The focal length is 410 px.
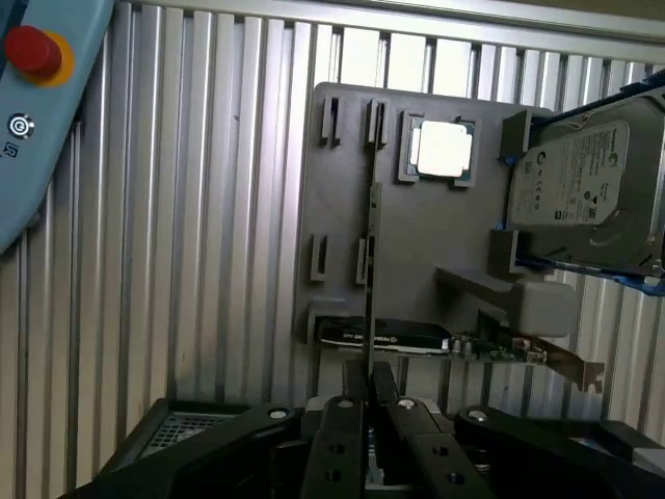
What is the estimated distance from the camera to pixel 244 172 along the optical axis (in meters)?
0.336

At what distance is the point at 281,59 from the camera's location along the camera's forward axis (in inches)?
13.11

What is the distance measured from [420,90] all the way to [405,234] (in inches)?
4.79

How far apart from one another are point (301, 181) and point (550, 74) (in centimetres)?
23.7

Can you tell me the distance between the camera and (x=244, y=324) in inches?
13.64

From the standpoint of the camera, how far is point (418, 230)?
1.131 feet

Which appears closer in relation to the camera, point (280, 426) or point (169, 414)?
point (280, 426)

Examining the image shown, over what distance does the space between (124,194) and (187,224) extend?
0.182 feet

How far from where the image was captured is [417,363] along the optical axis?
0.364 meters

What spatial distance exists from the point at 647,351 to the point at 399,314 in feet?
0.810

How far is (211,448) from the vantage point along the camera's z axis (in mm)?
86

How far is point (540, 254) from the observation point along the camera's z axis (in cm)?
29.8

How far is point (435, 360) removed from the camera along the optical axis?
0.365 meters

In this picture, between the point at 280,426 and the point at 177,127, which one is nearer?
the point at 280,426

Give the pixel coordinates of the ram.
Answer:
(370,271)

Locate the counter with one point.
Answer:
(209, 208)

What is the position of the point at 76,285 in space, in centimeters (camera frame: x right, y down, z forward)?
(-20.9, 2.5, 33.2)

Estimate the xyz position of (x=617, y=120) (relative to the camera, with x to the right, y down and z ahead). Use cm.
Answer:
(16.6, -7.8, 23.4)

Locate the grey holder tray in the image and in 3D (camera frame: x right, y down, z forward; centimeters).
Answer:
[417,251], at (7.2, -0.3, 34.6)
